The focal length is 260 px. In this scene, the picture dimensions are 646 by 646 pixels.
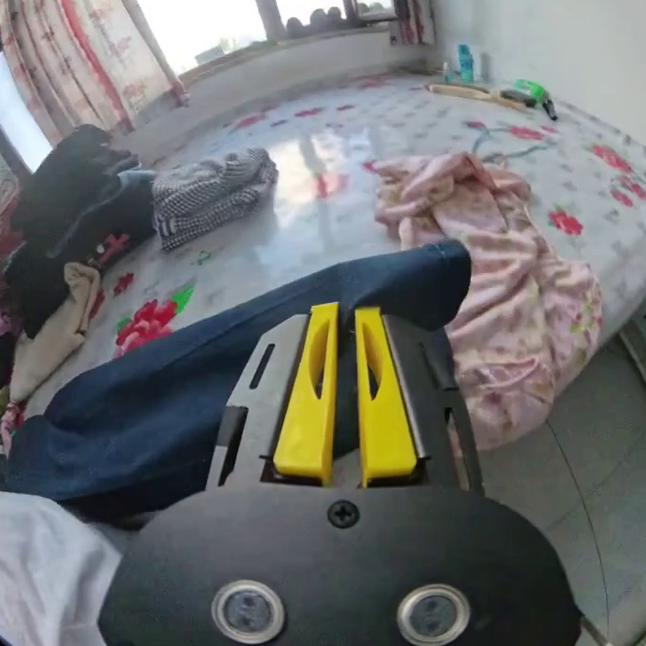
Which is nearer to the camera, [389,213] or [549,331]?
[549,331]

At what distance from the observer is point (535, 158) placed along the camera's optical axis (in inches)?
20.27

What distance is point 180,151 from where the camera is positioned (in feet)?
4.008

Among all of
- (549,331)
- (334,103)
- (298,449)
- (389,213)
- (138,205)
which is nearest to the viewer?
(298,449)

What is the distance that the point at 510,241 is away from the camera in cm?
34.5

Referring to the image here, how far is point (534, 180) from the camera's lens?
0.469 m

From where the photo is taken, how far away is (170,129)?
1238 mm

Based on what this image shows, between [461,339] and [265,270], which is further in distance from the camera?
[265,270]

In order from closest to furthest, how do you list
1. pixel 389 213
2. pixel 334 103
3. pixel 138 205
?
pixel 389 213 < pixel 138 205 < pixel 334 103

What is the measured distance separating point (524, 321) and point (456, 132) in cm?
72.9

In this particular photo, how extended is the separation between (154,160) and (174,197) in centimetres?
127.4

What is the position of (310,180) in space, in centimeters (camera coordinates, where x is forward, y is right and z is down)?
(64.8, -3.6, -38.4)

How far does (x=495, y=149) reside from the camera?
0.566 meters

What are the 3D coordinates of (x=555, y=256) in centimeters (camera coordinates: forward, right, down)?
(35.1, 41.9, -11.7)

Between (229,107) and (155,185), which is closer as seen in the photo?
(155,185)

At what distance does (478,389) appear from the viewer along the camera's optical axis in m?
0.289

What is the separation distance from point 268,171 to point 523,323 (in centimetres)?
72.9

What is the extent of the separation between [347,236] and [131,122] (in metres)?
1.793

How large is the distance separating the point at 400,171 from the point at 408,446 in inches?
23.37

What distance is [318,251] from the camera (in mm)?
489

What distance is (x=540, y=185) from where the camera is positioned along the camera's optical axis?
1.494ft

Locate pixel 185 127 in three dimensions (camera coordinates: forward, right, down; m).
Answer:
(1.266, -0.900, -1.231)

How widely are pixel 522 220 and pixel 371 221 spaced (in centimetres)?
31.4
